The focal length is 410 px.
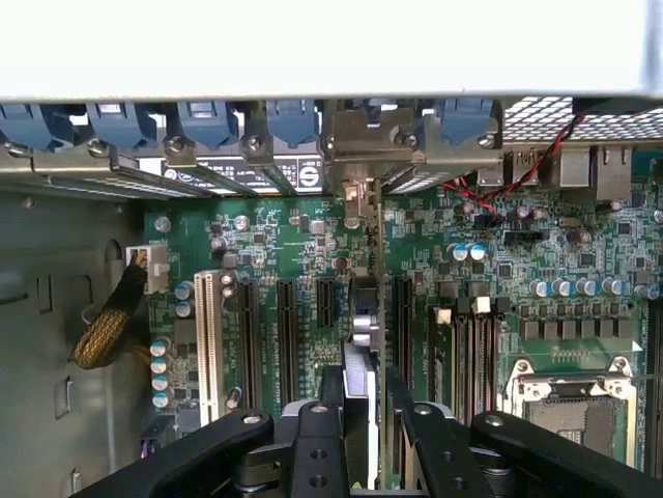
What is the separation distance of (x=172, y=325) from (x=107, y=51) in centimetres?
17.6

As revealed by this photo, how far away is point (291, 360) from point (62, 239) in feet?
0.40

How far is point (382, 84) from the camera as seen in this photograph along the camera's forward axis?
0.07 meters

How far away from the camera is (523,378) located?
0.22 m

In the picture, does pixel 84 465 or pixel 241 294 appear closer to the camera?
pixel 84 465

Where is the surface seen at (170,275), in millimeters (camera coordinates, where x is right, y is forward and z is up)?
(-85, 216, -12)

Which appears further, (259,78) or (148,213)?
(148,213)

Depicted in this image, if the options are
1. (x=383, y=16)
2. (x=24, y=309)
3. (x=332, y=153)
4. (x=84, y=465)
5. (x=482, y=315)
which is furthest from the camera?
(x=482, y=315)

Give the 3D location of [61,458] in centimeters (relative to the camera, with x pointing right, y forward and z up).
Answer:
(-10.4, 15.6, -7.9)

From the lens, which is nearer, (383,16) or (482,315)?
(383,16)

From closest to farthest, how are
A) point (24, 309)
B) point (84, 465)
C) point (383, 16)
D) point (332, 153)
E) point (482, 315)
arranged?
point (383, 16) < point (332, 153) < point (24, 309) < point (84, 465) < point (482, 315)

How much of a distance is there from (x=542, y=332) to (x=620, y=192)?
3.17 inches

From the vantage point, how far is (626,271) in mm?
222

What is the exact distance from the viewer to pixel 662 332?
223mm

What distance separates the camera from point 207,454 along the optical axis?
8.7 cm

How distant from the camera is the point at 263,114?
0.336ft

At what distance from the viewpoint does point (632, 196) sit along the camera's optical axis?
0.722 ft

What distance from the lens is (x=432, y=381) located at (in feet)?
0.73

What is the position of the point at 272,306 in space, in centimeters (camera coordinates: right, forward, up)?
(-3.1, 21.8, -2.8)

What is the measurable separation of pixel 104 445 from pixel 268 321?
0.308ft

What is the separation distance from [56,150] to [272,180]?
0.220 ft

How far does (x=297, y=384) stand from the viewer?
0.721 feet

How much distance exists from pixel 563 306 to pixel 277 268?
157 millimetres
